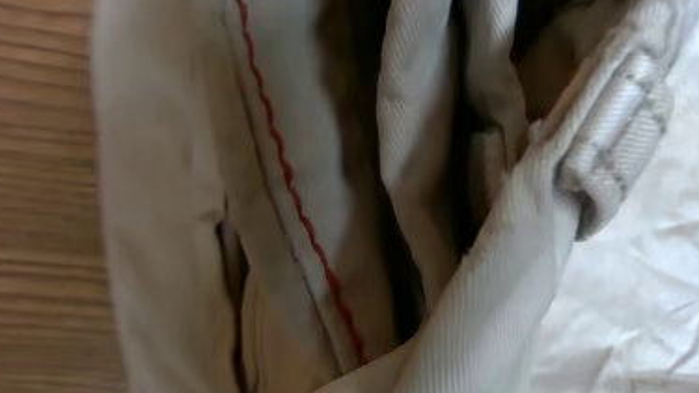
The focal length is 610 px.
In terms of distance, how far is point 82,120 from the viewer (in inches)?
10.28

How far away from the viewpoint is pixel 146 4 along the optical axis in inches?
9.73

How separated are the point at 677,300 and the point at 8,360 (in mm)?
298

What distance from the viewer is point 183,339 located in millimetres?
257

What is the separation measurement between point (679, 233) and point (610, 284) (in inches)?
1.66

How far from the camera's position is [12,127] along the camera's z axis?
0.26m

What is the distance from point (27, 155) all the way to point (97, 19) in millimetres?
62

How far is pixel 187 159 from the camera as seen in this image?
0.824ft

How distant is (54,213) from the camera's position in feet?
0.87

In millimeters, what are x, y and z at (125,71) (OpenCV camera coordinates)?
(-86, -48, 251)

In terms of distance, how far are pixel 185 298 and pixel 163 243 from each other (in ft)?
0.08

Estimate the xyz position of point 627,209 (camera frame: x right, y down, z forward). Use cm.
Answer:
(12.8, 0.6, 26.6)

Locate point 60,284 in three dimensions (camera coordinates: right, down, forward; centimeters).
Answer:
(-12.0, 3.8, 26.7)

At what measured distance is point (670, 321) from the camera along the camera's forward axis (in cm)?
26.2

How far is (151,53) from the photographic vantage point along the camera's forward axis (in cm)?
24.7

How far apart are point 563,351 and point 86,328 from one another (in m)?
0.21

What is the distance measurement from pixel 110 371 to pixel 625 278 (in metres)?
0.23

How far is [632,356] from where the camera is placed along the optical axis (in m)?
0.26
